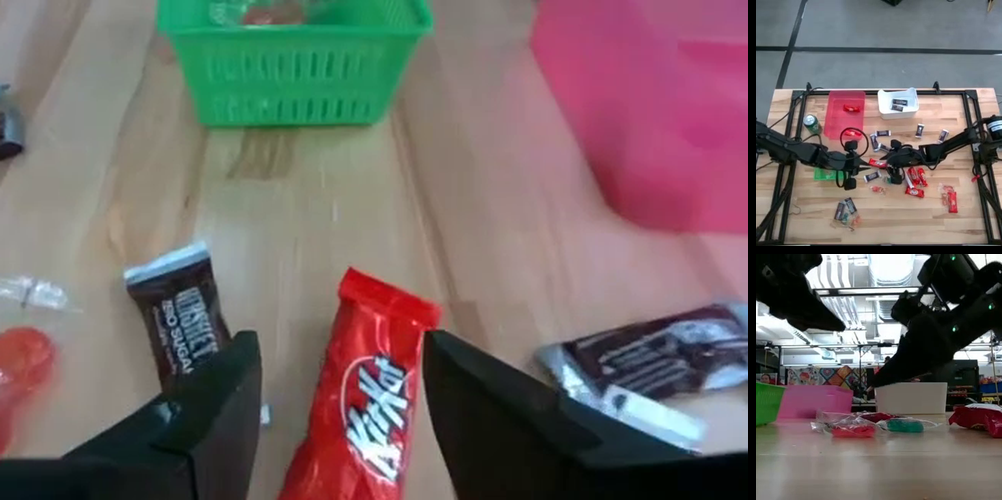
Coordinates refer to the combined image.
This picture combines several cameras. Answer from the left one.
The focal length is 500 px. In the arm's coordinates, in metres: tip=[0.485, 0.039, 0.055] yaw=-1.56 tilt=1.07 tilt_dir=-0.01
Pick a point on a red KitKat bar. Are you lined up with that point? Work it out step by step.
Red KitKat bar: pixel (360, 413)
Going straight down, the gripper lands at: (341, 432)
Gap right in the picture ~ 0.006 m
Gap up in the picture ~ 0.006 m
Picture right, in the arm's axes = (cos(yaw), sin(yaw)) = (cos(-1.56), sin(-1.56)) = (0.011, -1.000)
Picture up, in the arm's axes = (-sin(yaw), cos(yaw)) = (1.000, 0.011)
Move = gap right * picture right + gap up * picture up = 0.006 * (0.011, -1.000) + 0.006 * (1.000, 0.011) = (0.006, -0.006) m
Target = tip + move = (0.485, 0.039) + (0.006, -0.006) = (0.491, 0.033) m
Length of the move = sqrt(0.006**2 + (-0.006)**2) = 0.008 m
Lined up (within 0.02 m)? 0.008 < 0.02, so yes
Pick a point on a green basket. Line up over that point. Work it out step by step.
Green basket: pixel (297, 63)
Going straight down, the gripper lands at: (341, 432)
Gap right in the picture ~ -0.014 m
Gap up in the picture ~ 0.147 m
Picture right, in the arm's axes = (cos(yaw), sin(yaw)) = (cos(-1.56), sin(-1.56)) = (0.011, -1.000)
Picture up, in the arm's axes = (-sin(yaw), cos(yaw)) = (1.000, 0.011)
Move = gap right * picture right + gap up * picture up = -0.014 * (0.011, -1.000) + 0.147 * (1.000, 0.011) = (0.147, 0.016) m
Target = tip + move = (0.485, 0.039) + (0.147, 0.016) = (0.632, 0.055) m
Length of the move = sqrt(0.147**2 + 0.016**2) = 0.148 m
Lined up to begin with (within 0.02 m)? 0.148 >= 0.02, so no
